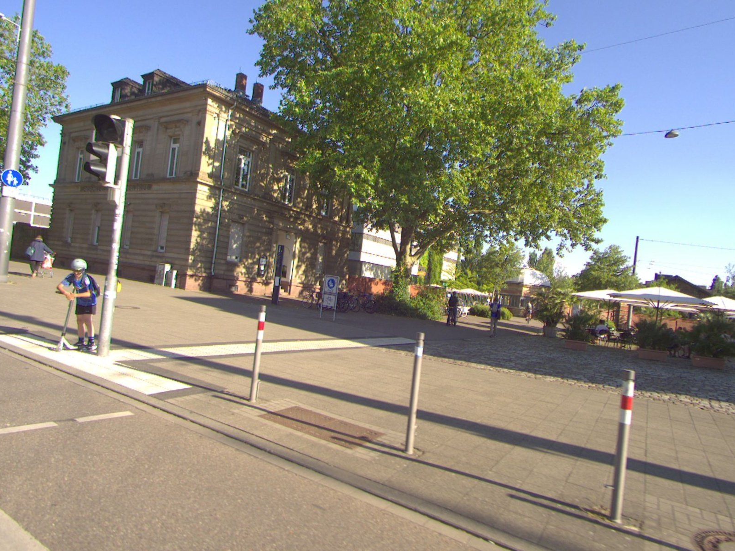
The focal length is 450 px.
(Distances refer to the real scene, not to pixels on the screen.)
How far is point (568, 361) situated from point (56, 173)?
112 ft

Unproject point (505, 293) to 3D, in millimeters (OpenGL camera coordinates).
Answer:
(14855, -1818, -48267)

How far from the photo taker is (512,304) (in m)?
51.1

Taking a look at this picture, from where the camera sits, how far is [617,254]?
43948 mm

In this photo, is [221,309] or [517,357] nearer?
[517,357]

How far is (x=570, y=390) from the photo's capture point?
819 cm

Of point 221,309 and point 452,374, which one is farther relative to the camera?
point 221,309

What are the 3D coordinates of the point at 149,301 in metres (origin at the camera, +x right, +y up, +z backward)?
(-7.61, -0.88, -16.08)

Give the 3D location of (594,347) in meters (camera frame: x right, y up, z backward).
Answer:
(10.38, -3.19, -20.33)

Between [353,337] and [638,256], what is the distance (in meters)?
41.9

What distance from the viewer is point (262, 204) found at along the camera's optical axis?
26347 mm

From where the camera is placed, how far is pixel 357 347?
1156 centimetres

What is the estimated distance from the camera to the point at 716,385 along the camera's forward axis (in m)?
10.5

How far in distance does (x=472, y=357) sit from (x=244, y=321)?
6864 mm

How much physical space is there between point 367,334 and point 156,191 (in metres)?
16.4

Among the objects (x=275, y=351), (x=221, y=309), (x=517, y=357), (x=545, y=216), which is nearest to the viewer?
(x=275, y=351)

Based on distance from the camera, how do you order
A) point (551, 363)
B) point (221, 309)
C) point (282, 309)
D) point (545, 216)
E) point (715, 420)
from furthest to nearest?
1. point (545, 216)
2. point (282, 309)
3. point (221, 309)
4. point (551, 363)
5. point (715, 420)

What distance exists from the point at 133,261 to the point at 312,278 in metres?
10.5

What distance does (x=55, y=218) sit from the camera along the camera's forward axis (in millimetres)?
31360

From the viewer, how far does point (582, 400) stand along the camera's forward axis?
7.55 metres

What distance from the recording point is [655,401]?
8.01 m

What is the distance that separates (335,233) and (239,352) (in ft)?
77.6
